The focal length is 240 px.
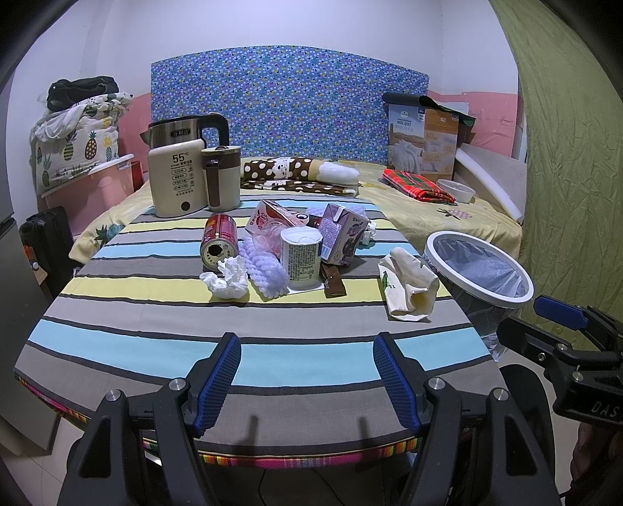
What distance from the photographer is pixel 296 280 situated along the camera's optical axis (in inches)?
10.86

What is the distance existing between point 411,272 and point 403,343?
81 millimetres

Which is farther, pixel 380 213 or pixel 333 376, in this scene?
pixel 380 213

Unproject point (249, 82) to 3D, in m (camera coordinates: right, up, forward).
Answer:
(-0.376, 1.197, 1.123)

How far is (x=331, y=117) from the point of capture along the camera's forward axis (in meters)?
1.340

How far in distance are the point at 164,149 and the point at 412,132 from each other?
132.9 centimetres

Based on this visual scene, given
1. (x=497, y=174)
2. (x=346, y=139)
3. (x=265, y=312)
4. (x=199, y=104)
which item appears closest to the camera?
(x=265, y=312)

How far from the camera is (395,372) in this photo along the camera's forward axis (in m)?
0.084

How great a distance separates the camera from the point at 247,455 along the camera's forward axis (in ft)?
0.405

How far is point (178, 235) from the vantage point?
38.1 cm

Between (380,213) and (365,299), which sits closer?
(365,299)

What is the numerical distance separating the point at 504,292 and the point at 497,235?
0.587 meters

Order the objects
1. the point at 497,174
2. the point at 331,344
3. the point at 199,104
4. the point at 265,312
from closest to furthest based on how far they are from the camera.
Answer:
the point at 331,344
the point at 265,312
the point at 497,174
the point at 199,104

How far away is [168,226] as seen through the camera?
1.349ft

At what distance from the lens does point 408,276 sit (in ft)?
0.839

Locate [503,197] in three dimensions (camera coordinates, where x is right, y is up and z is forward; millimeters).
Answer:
(1028, 398, 912)

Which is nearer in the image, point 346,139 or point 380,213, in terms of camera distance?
point 380,213

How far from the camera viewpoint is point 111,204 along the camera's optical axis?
812 mm

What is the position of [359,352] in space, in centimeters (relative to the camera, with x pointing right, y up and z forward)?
(4.6, -7.2, 20.8)

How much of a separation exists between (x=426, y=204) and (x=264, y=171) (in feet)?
2.238

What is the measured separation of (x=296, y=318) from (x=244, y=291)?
6.2 centimetres

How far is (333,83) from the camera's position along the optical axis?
1.202 metres

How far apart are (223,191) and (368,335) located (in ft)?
1.306
